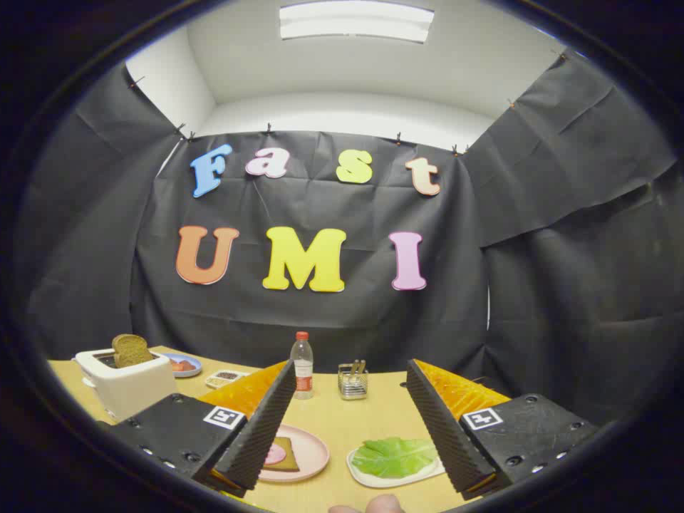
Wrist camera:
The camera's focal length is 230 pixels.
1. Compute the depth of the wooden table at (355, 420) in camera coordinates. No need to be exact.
0.39 meters
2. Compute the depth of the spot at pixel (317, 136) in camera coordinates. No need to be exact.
1.18 meters
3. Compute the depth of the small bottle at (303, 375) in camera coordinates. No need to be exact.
0.52 meters
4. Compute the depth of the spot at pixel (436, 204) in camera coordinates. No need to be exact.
1.12 meters
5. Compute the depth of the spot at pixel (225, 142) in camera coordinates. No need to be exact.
1.10 meters
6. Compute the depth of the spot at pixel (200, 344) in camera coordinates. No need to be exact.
0.80 meters
